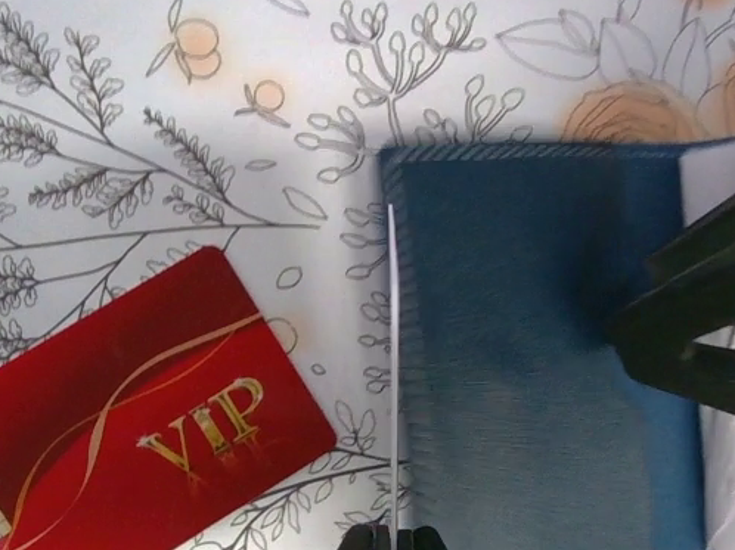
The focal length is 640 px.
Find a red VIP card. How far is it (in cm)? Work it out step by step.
Position in the image: (65, 471)
Edge pixels: (40, 345), (170, 549)
Apparent span = √((170 - 40)² + (549 - 345)²) = 242 px
Actual span ≈ 5.3 cm
Distance from the camera = focal length × actual span / apparent span = 640 × 5.3 / 242 = 14.0 cm
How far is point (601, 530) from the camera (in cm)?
15.1
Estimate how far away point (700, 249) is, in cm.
13.3
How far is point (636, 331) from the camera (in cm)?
12.4
